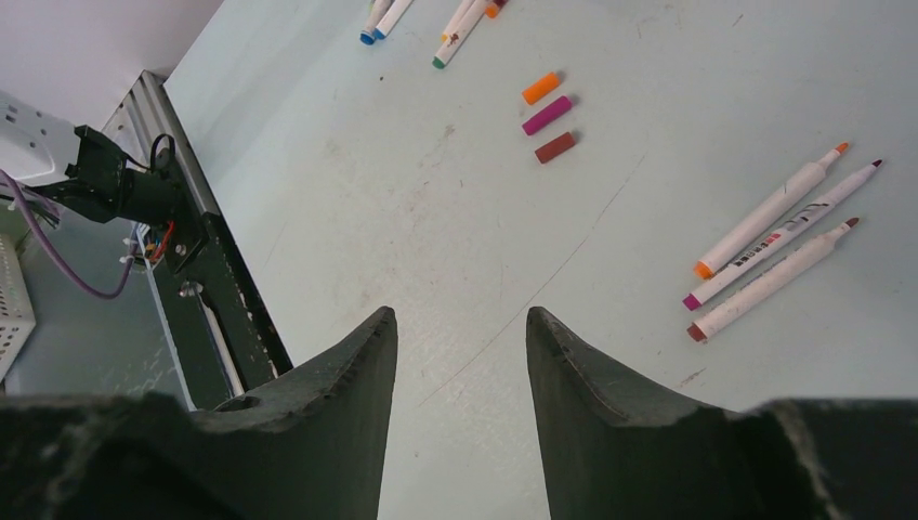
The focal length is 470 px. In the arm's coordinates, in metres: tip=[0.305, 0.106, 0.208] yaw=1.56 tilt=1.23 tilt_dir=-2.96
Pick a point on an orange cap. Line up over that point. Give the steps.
Orange cap: pixel (549, 81)
Spot straight below the gripper: (602, 361)
Error right in the image ≈ -0.019 m
Error up in the image ≈ 0.223 m
Image right, in the arm's axes = (cos(yaw), sin(yaw)) = (cos(1.56), sin(1.56)) = (0.011, 1.000)
Image up, in the arm's axes = (-sin(yaw), cos(yaw)) = (-1.000, 0.011)
Move = error right · image right + error up · image up = -0.019 · (0.011, 1.000) + 0.223 · (-1.000, 0.011) = (-0.223, -0.017) m
Target = tip + move = (0.305, 0.106) + (-0.223, -0.017) = (0.082, 0.089) m
Distance to move = √((-0.223)² + (-0.017)²) = 0.224 m
Lined up already (within 0.02 m)? 0.224 ≥ 0.02, so no
